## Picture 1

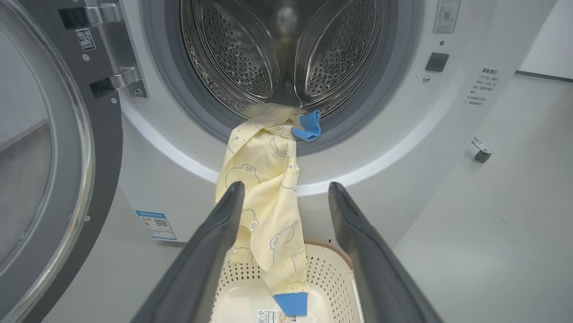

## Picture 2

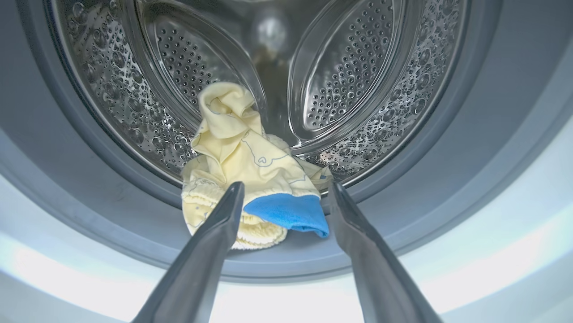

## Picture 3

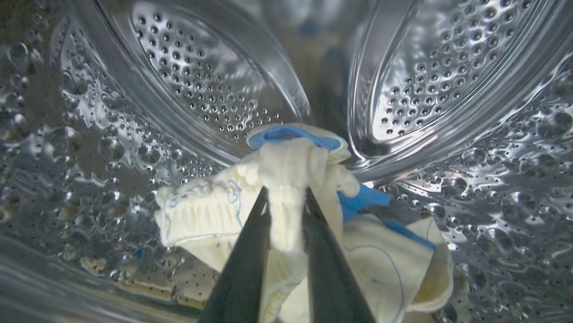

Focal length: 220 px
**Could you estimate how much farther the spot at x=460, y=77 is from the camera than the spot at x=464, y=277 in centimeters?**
5.5

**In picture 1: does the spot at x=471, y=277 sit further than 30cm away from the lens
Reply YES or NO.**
YES.

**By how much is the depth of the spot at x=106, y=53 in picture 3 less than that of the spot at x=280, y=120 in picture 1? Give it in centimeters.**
14.5

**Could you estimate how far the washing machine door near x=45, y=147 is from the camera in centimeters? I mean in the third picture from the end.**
20.1

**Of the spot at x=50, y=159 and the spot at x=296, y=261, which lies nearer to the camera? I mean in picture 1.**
spot at x=50, y=159

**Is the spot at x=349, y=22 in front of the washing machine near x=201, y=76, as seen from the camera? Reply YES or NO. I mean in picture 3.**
YES.

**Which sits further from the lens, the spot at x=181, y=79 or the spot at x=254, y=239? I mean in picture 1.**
spot at x=254, y=239

